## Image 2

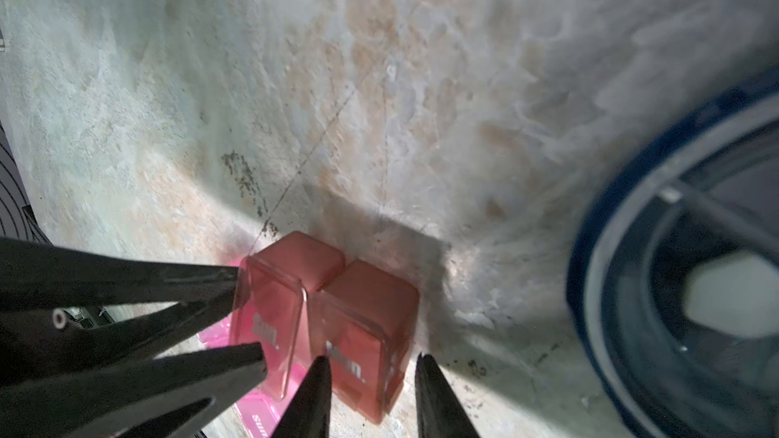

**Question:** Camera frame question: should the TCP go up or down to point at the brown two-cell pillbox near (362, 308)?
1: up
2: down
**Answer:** 1

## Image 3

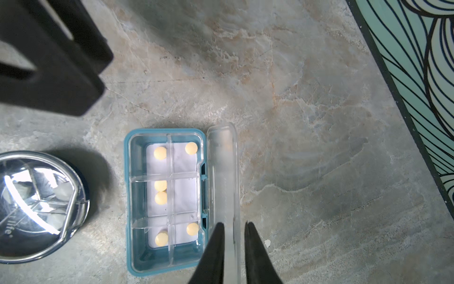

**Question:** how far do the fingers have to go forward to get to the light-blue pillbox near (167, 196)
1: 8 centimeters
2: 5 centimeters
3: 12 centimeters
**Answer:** 2

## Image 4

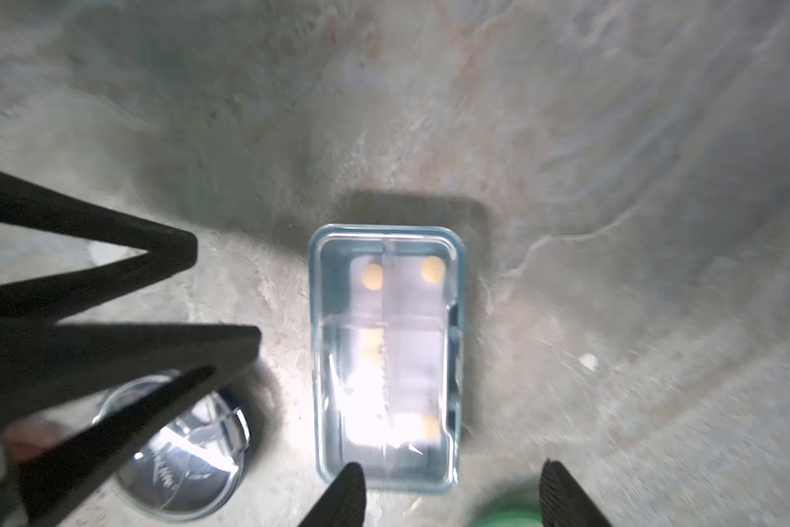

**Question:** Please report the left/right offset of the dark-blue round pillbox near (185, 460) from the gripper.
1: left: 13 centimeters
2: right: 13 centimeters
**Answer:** 1

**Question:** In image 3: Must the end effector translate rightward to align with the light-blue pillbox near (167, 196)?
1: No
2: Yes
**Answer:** 1

